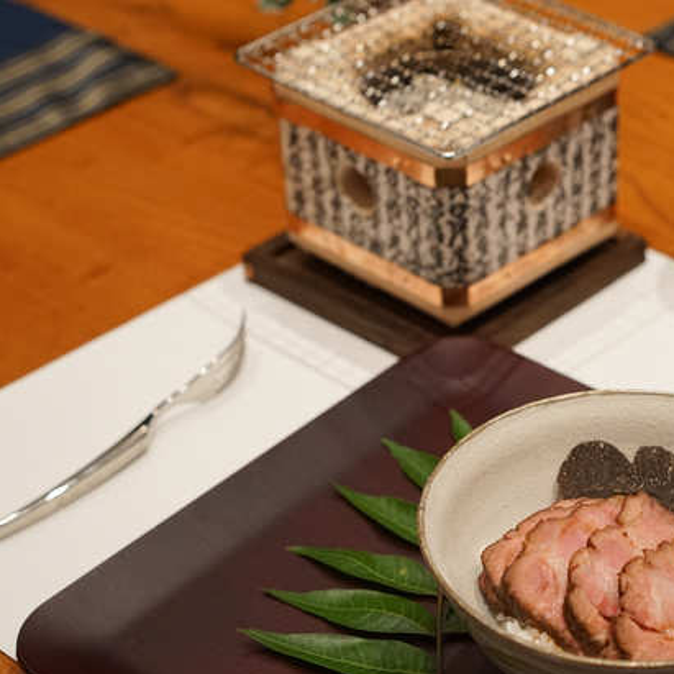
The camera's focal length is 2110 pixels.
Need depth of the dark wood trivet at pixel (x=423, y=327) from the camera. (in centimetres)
approximately 94.1 centimetres

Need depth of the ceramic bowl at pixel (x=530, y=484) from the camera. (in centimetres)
approximately 77.7 centimetres

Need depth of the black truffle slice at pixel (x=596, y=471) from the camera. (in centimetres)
approximately 76.8 centimetres

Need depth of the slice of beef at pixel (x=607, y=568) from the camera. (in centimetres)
approximately 70.6 centimetres

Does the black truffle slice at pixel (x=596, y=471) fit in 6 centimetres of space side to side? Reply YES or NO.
YES

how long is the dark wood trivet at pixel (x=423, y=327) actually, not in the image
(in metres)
approximately 0.179 metres

